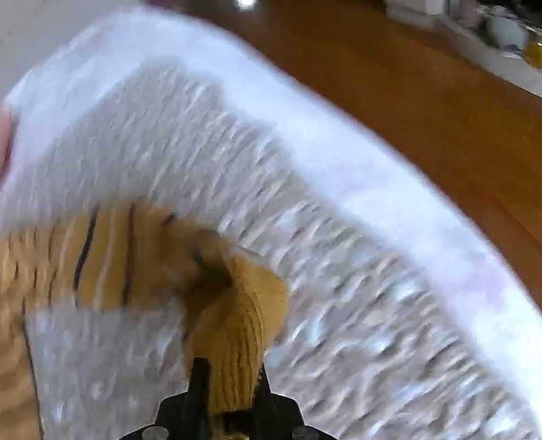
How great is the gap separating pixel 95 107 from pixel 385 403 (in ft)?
1.776

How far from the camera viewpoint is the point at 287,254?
0.224 m

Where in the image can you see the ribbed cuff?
[235, 340]

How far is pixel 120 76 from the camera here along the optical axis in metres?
0.520

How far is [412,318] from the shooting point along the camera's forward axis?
17.8 cm

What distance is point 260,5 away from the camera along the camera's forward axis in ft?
6.406

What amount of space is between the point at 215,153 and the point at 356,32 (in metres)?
1.518

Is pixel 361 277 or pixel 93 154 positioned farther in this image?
pixel 93 154

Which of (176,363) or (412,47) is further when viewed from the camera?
(412,47)

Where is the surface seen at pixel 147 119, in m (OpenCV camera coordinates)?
(-0.141, -0.124, 0.374)

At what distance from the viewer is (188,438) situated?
68 millimetres

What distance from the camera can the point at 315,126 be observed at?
0.291 meters

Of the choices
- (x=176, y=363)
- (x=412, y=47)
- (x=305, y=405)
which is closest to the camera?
(x=305, y=405)

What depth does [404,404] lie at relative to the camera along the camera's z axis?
0.500ft

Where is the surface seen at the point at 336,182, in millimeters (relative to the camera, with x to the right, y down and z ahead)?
(48, -28, 249)

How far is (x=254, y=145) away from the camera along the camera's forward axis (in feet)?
0.950

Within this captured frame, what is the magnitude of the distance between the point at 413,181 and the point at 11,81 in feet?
6.744

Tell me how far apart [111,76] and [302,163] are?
1.561ft
